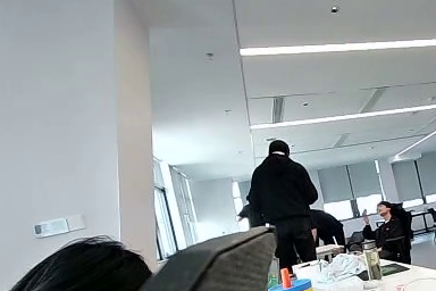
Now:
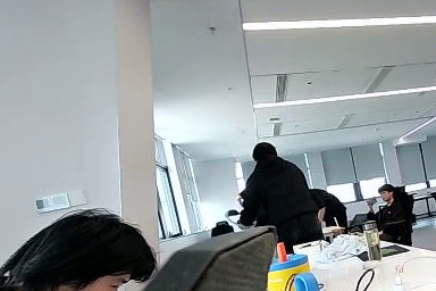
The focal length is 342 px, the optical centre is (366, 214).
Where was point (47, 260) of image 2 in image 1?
[50, 290]
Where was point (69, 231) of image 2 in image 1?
[73, 259]
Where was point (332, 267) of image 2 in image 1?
[332, 287]
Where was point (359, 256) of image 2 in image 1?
[359, 275]
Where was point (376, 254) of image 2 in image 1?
[376, 273]
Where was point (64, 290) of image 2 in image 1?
out of view
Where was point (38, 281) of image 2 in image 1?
out of view
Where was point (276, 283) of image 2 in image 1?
out of view
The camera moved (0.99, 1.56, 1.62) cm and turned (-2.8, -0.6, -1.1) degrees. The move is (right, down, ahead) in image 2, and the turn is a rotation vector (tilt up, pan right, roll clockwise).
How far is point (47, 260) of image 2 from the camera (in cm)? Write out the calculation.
Same point in image 1: (50, 290)
Lens distortion: small
Without the rotation = (50, 290) rotated by (2.8, 0.6, 1.1) degrees = (58, 266)
Parallax in x = 58 − 47 = 11 px
Pixels from centre = 58 − 366 = -308 px
Depth = (focal length × move right − pixels from centre × move ahead) ÷ parallax = (342 × 0.99 − (-308) × 1.62) ÷ 11 = (338.58 − (-498.96)) ÷ 11 = 837.54 ÷ 11 = 76.1 cm
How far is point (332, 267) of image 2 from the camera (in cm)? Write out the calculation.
Same point in image 1: (332, 287)
Lens distortion: small
Without the rotation = (332, 287) rotated by (2.8, 0.6, 1.1) degrees = (335, 269)
Parallax in x = 335 − 332 = 3 px, too small to triangulate
Depth by eye ≈ 160.5 cm
